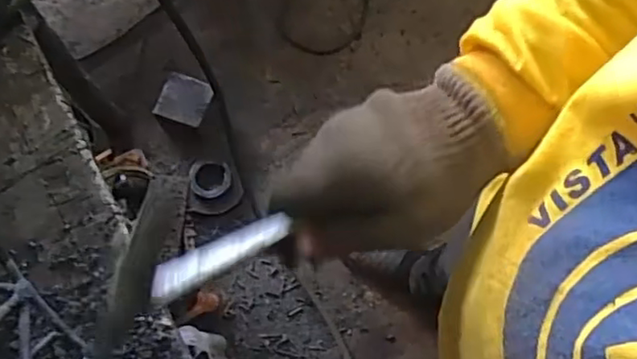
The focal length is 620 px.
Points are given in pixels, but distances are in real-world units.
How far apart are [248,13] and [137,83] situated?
28.3 centimetres

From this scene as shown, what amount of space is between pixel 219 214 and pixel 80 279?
892mm

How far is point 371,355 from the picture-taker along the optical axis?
3.884ft

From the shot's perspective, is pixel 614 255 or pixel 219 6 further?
pixel 219 6

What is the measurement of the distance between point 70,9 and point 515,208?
1.345 metres

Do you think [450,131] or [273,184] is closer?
[450,131]

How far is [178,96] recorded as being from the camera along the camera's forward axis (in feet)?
4.055

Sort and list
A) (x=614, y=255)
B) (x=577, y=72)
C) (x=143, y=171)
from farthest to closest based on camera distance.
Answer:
(x=143, y=171) > (x=577, y=72) > (x=614, y=255)

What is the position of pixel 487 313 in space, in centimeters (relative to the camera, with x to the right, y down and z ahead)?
(7.9, 6.2, 29.0)

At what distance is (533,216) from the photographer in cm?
28.7

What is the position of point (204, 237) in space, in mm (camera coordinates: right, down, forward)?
(-226, 114, 1236)

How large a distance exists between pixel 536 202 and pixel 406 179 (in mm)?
63

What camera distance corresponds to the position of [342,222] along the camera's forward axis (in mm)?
319

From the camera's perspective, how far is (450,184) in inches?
12.57

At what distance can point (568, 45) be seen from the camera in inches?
12.43

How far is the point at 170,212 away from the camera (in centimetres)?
107.8

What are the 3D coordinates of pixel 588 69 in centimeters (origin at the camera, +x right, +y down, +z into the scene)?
(13.7, -5.6, 31.6)

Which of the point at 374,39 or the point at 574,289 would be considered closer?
the point at 574,289

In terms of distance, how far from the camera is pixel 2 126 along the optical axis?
39.3 centimetres

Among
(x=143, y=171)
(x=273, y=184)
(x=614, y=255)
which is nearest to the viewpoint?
(x=614, y=255)

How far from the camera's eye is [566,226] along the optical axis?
264 millimetres

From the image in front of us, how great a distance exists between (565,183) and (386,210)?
0.086 metres

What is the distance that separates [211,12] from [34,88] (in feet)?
3.294
